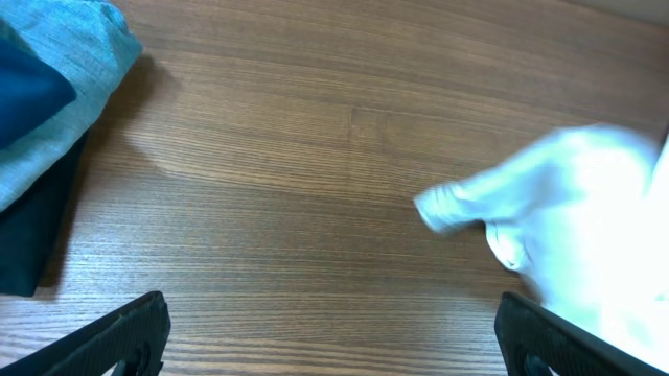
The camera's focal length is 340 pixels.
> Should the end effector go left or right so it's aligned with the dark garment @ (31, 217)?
Left
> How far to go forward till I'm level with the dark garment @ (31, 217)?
118 millimeters
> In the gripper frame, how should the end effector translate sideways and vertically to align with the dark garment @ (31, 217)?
198 millimeters left / 42 millimeters down
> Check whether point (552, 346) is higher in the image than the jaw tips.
No
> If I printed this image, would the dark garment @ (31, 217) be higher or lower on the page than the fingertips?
Higher
